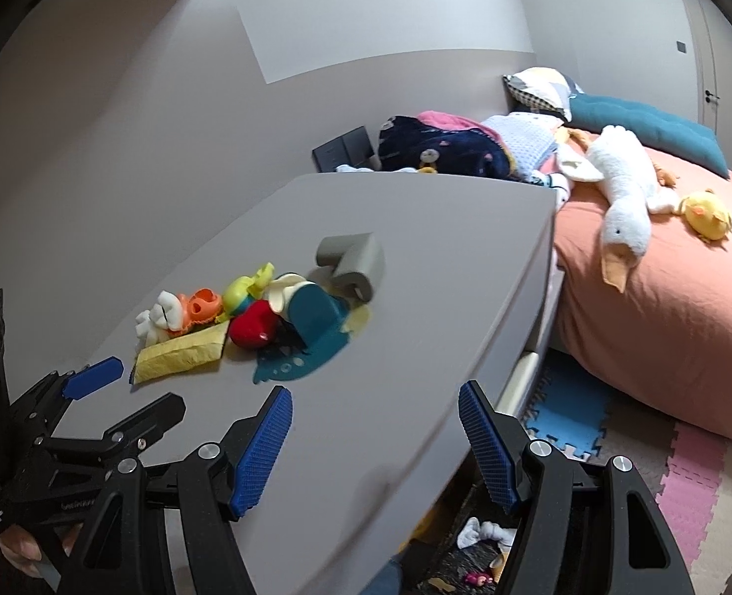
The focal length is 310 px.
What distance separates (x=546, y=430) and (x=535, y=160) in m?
0.80

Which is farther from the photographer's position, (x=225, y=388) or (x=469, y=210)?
(x=469, y=210)

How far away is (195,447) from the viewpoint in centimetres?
18.7

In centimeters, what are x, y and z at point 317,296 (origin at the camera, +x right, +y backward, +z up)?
(-3.5, -21.9, 0.1)

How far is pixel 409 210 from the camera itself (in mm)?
347

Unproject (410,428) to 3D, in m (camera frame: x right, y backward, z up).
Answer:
(0.025, -0.162, -0.075)

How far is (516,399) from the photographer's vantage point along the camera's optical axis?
1.480ft

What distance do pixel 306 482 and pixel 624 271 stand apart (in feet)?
2.36

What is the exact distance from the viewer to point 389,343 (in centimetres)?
21.3

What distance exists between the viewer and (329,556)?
0.380ft

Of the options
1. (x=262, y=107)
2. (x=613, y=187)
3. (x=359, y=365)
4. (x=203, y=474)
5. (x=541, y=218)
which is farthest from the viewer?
(x=613, y=187)

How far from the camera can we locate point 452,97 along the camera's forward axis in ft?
3.04

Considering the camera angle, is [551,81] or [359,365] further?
[551,81]

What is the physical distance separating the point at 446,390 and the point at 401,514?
0.10 metres

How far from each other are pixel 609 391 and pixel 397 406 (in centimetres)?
97.1

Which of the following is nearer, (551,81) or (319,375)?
(319,375)

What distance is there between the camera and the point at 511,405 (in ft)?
1.46

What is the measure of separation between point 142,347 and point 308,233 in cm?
25.4

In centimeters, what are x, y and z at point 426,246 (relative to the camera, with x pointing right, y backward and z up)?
(5.8, -28.4, 4.9)

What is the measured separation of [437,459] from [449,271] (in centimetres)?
14.9

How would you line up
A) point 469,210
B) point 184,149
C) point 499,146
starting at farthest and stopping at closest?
point 499,146
point 184,149
point 469,210

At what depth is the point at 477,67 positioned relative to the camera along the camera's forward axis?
3.306ft

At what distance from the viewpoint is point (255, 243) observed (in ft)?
1.35
